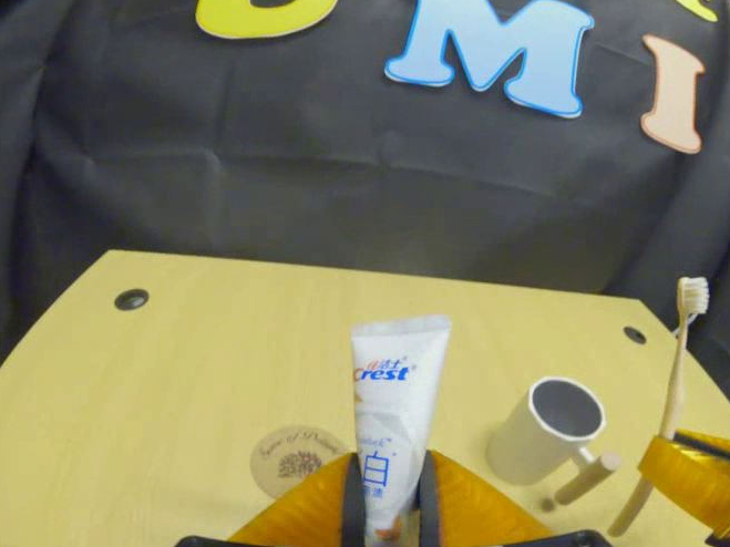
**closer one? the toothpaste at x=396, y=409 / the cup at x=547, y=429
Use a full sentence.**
From the camera's viewpoint, the closer of the toothpaste at x=396, y=409 and the cup at x=547, y=429 is the toothpaste.

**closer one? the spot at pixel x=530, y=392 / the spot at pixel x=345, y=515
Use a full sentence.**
From the camera's viewpoint, the closer of the spot at pixel x=530, y=392 and the spot at pixel x=345, y=515 is the spot at pixel x=345, y=515.

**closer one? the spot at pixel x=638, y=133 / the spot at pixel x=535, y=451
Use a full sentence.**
From the camera's viewpoint, the closer of the spot at pixel x=638, y=133 and the spot at pixel x=535, y=451 is the spot at pixel x=535, y=451.

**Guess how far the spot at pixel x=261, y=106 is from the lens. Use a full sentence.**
From where the picture was taken, the spot at pixel x=261, y=106 is about 644 mm away.

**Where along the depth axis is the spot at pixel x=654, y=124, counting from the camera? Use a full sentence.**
The spot at pixel x=654, y=124 appears at a camera distance of 604 mm.

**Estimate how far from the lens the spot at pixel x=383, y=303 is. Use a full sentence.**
In this image, the depth of the spot at pixel x=383, y=303 is roughly 617 mm.

